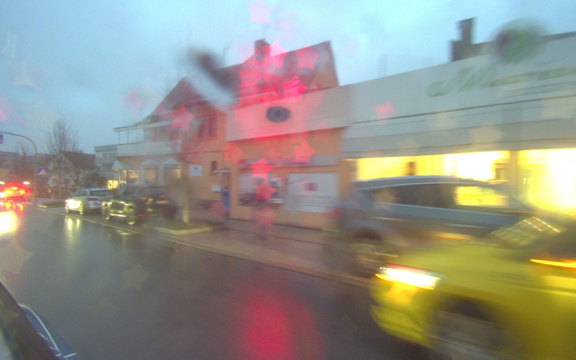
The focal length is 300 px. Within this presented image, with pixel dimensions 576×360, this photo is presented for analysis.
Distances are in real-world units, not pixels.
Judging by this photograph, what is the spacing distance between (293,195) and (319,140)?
2413mm

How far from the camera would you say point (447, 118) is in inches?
310

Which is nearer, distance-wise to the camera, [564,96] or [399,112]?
[564,96]

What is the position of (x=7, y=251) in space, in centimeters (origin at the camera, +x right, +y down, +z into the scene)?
(-668, 167, 709)

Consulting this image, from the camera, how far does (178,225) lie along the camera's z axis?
10.8m

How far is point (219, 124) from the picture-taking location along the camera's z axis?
2005 cm

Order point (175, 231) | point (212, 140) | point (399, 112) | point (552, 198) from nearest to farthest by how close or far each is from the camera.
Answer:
point (552, 198) → point (399, 112) → point (175, 231) → point (212, 140)

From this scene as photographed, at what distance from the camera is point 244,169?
1390cm

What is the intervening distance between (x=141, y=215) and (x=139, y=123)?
19235mm

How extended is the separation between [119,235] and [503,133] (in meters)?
11.7

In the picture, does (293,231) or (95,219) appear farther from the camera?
(95,219)

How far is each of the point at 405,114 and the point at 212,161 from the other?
14.0 m

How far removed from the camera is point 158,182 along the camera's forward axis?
901 inches

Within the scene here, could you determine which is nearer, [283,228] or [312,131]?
[312,131]

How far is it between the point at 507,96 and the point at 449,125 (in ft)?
5.20

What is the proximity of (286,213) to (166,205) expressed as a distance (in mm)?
4995

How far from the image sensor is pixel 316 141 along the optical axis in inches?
450

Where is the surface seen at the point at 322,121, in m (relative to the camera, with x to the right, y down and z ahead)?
(1.25, -2.07, 11.05)

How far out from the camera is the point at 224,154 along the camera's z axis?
19.7 meters

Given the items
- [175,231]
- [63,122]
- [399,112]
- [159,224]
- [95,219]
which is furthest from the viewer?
[63,122]

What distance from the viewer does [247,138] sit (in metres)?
13.6

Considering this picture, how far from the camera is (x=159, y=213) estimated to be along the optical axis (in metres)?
12.1

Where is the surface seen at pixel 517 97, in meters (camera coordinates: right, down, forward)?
(5.66, -1.99, 7.51)
